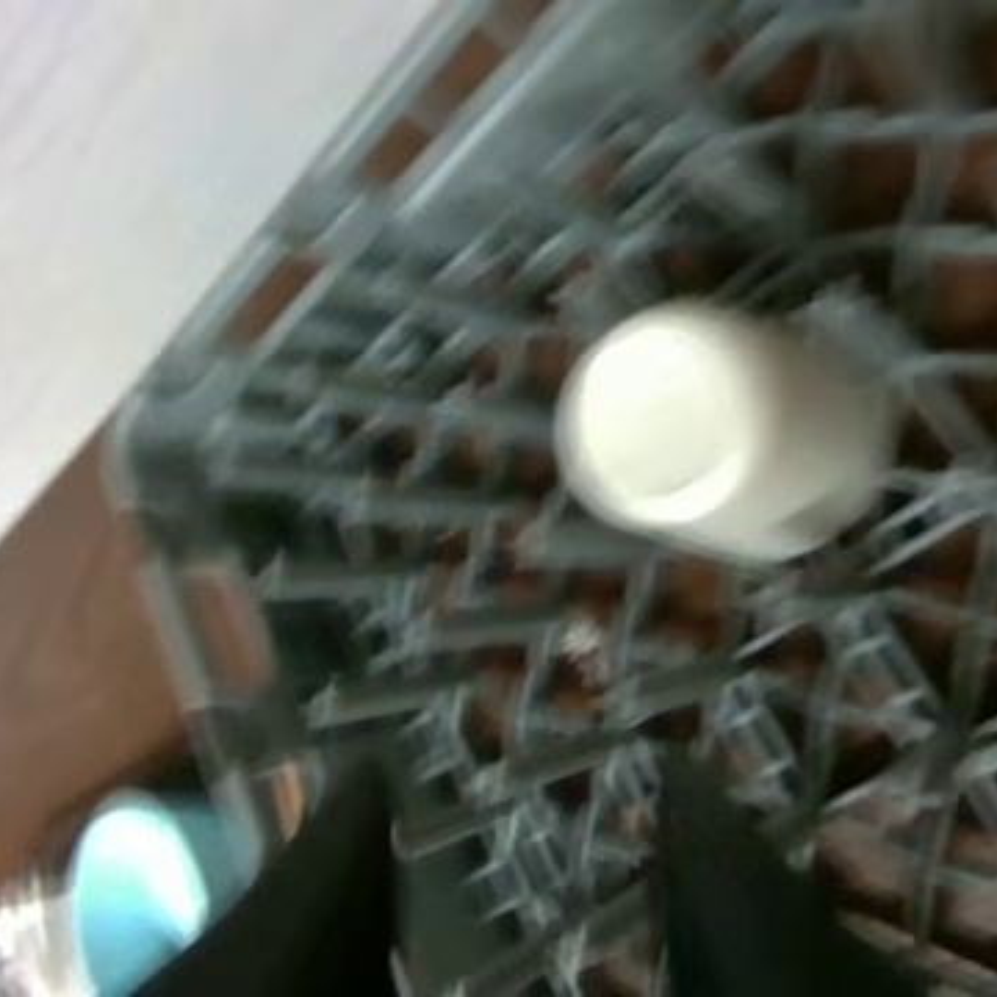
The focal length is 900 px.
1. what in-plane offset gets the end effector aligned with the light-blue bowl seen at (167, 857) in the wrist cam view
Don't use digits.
Eighteen centimetres left; thirty centimetres down
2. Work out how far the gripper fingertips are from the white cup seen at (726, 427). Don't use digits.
Fourteen centimetres
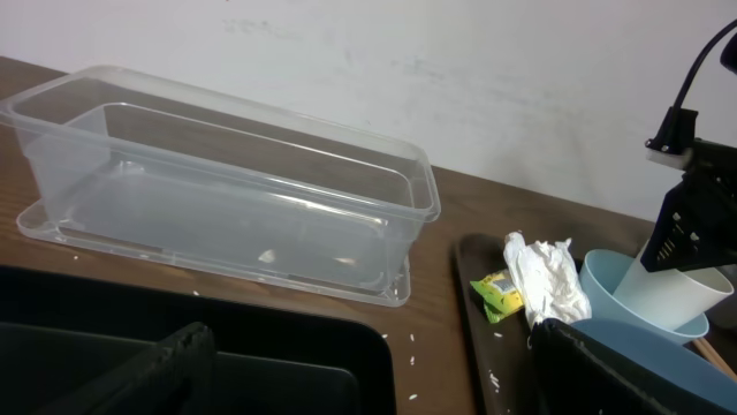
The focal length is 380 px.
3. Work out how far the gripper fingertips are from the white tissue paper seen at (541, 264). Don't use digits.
Thirty-two centimetres
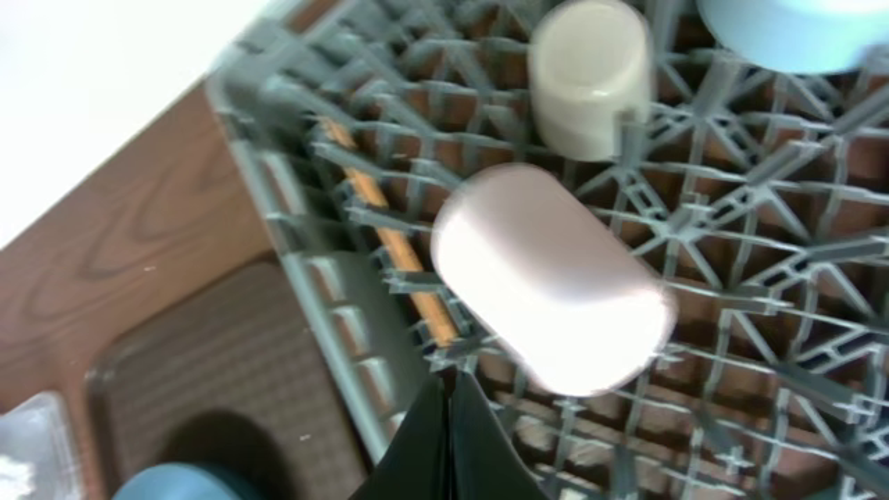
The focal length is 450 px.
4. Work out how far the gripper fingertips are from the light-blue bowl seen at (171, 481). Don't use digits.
Forty-one centimetres
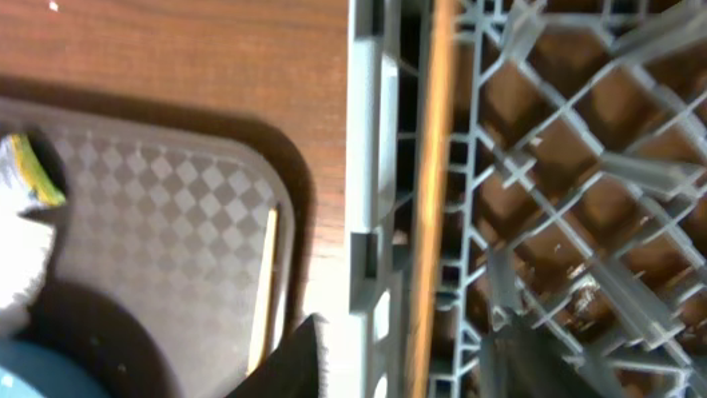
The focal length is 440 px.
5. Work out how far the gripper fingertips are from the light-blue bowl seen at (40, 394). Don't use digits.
Twenty-seven centimetres
